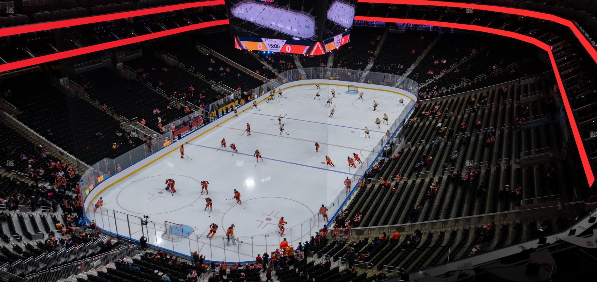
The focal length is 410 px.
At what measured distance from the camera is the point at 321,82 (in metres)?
45.4

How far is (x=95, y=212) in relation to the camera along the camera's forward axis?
20297 millimetres

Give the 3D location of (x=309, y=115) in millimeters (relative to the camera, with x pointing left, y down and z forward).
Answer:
(-932, -2239, 35656)

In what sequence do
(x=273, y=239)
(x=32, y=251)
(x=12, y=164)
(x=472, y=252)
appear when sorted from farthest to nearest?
(x=12, y=164), (x=273, y=239), (x=32, y=251), (x=472, y=252)

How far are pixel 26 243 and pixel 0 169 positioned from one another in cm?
795

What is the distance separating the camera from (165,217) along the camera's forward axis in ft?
66.3

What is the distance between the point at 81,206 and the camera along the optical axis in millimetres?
19734

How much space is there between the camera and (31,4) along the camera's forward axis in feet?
87.1

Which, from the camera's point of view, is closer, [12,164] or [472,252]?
[472,252]

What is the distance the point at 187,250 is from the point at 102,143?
11981mm

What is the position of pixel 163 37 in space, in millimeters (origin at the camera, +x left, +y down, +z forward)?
(14398, -10997, 43219)

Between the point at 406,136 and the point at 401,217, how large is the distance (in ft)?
34.4

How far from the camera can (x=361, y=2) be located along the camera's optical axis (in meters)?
49.7

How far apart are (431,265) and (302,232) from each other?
7158mm

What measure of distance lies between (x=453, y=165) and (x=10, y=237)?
20699 mm

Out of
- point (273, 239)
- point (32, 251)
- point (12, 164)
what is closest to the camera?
point (32, 251)

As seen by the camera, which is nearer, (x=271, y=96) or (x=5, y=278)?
(x=5, y=278)

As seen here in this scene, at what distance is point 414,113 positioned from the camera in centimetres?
3312

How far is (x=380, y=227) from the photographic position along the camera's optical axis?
16.9 metres

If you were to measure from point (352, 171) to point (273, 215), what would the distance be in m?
6.81

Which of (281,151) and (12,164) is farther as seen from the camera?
(281,151)

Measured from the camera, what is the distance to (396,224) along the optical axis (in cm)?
1692

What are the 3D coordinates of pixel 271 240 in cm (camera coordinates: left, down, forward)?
(120, 451, 1831)
